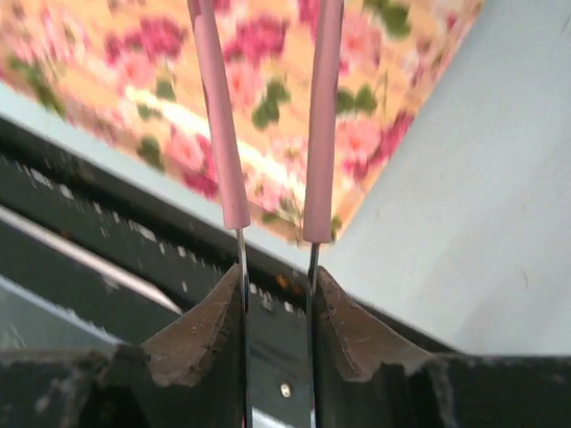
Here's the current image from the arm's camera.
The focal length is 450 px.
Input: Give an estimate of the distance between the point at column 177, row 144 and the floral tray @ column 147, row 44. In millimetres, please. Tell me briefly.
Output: About 73 mm apart.
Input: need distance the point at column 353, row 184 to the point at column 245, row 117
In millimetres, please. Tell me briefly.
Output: Just about 91 mm.
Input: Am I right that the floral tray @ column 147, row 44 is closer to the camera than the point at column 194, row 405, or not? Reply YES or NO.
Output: NO.
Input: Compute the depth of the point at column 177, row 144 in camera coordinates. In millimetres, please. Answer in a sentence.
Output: That's 340 mm.
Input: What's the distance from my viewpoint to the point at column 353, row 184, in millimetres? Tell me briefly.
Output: Looks like 324 mm.
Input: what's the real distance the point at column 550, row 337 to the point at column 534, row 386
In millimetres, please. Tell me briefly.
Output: 369 mm or so.
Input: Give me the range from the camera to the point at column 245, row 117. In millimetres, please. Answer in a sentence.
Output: The depth is 322 mm.
